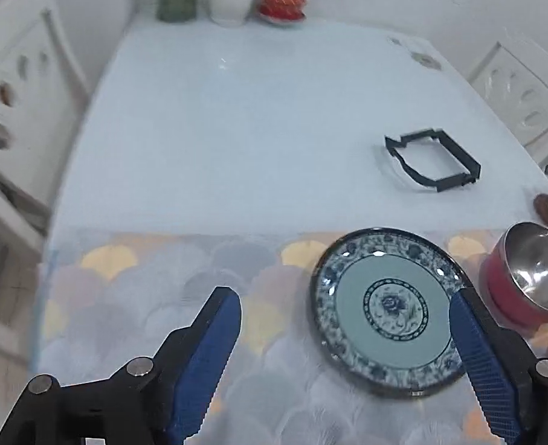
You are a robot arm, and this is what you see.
From the camera, how far is point (x=171, y=25)?
(A) 222mm
(B) 684mm
(C) 390mm
(D) 1200mm
Answer:
B
Compute the depth of the patterned mat at (x=249, y=398) in camera coordinates.
(A) 72mm
(B) 139mm
(C) 512mm
(D) 267mm
Answer:
D
Which one is closer to the lens, point (x=280, y=24) or point (x=544, y=35), in this image?
(A) point (x=280, y=24)
(B) point (x=544, y=35)
Answer:
A
What's the difference between how far point (x=426, y=16) is and how far point (x=543, y=290) is from the camera?
(A) 508mm
(B) 881mm
Answer:
A
